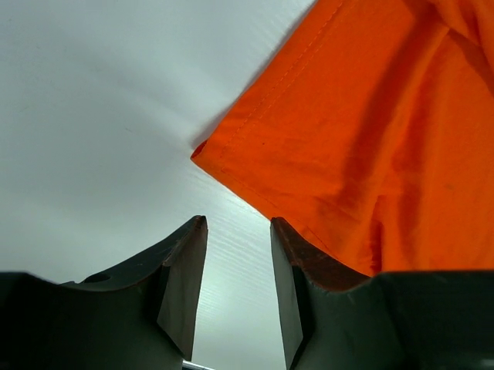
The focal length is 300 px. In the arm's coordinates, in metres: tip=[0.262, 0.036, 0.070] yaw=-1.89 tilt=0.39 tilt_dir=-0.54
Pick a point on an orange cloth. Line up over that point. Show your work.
Orange cloth: pixel (359, 140)
Going straight down, the gripper lands at: (232, 173)
Error right in the image ~ 0.082 m
Error up in the image ~ 0.020 m
Image right, in the arm's axes = (cos(yaw), sin(yaw)) = (cos(-1.89), sin(-1.89)) = (-0.314, -0.949)
Image up, in the arm's axes = (-sin(yaw), cos(yaw)) = (0.949, -0.314)
Move = error right * image right + error up * image up = 0.082 * (-0.314, -0.949) + 0.020 * (0.949, -0.314) = (-0.007, -0.084) m
Goal = tip + move = (0.262, 0.036) + (-0.007, -0.084) = (0.255, -0.048) m
Distance to move = sqrt((-0.007)**2 + (-0.084)**2) = 0.084 m
Lined up before the move (within 0.02 m)? 0.084 >= 0.02, so no
